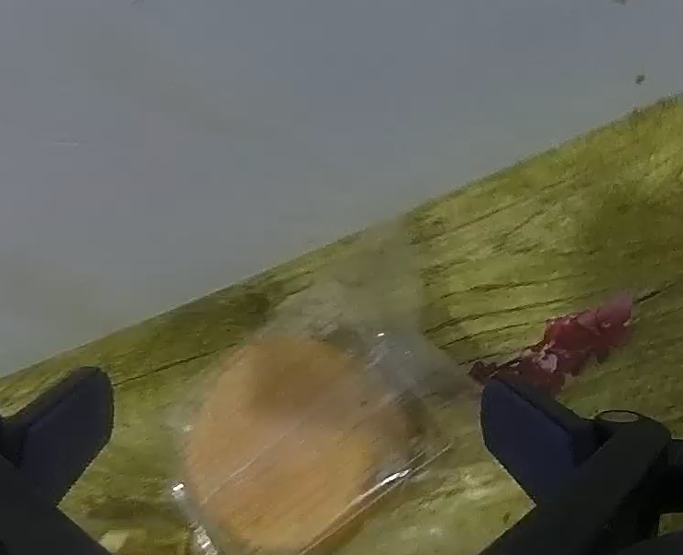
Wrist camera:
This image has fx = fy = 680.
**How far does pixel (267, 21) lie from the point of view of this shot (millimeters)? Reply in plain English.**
The depth is 171 mm.

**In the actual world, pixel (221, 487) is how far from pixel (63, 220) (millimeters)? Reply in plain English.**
Looks like 108 mm.

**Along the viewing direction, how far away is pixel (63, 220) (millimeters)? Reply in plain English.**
Around 233 mm.

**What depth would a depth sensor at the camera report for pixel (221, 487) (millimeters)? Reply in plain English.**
212 mm or so.

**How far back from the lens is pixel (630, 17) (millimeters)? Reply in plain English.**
I'd say 186 mm.

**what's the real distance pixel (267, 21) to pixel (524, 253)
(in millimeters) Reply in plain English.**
I'd say 120 mm.

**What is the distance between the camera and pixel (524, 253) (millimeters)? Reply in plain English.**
Approximately 235 mm.

